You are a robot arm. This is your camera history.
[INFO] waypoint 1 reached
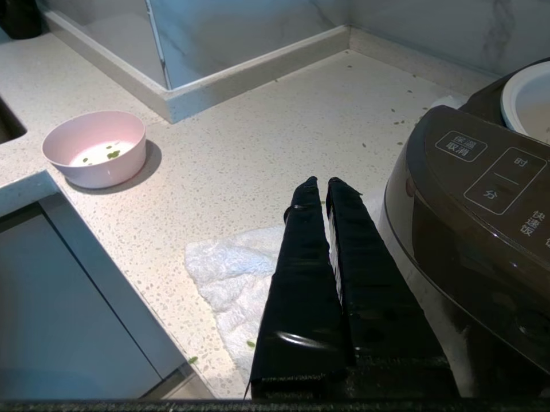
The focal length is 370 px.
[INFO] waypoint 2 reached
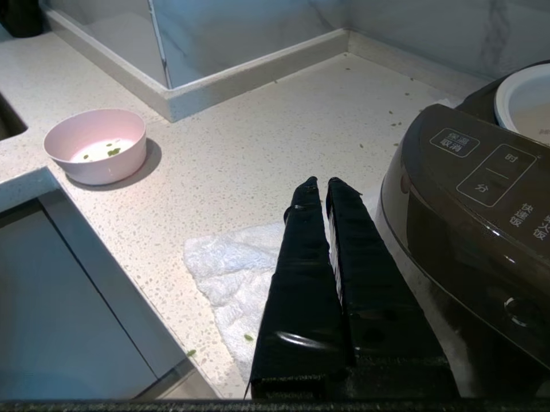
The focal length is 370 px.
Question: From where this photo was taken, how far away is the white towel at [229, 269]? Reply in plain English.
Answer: 35.4 centimetres from the camera.

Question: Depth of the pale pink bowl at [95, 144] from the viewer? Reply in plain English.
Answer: Its depth is about 51.4 centimetres.

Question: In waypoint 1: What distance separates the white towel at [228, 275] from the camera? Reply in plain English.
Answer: That's 34.8 centimetres.

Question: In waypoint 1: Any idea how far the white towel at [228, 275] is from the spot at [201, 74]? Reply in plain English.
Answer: Estimated: 34.3 centimetres.

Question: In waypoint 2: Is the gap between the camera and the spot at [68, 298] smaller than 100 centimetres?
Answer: yes

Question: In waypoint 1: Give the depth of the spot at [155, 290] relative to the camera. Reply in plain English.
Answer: Estimated at 35.6 centimetres.

